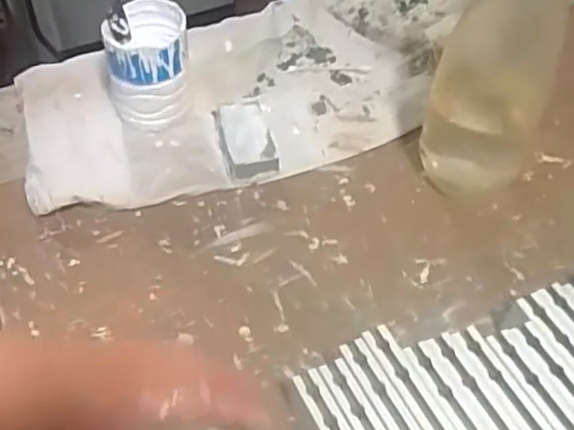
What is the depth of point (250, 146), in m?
0.534
